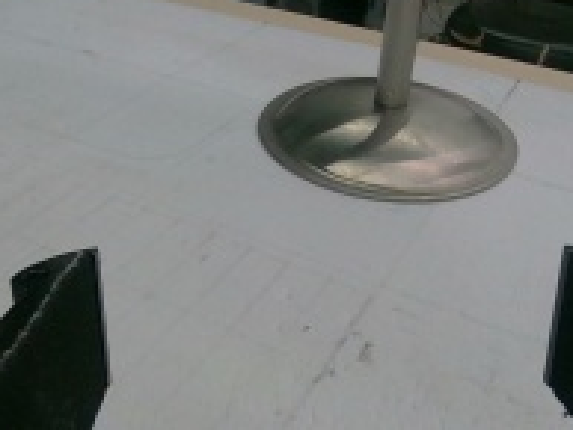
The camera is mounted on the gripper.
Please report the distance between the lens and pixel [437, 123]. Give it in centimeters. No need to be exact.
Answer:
37 centimeters, roughly.
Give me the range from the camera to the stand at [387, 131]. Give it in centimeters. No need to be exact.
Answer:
36 centimeters from the camera.
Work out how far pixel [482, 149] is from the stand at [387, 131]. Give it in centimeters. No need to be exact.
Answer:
Around 5 centimeters.
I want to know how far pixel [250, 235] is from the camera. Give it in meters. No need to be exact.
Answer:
I'd say 0.30 meters.
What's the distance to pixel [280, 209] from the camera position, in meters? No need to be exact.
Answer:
Maybe 0.31 meters.
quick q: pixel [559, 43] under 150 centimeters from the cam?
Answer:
Yes.
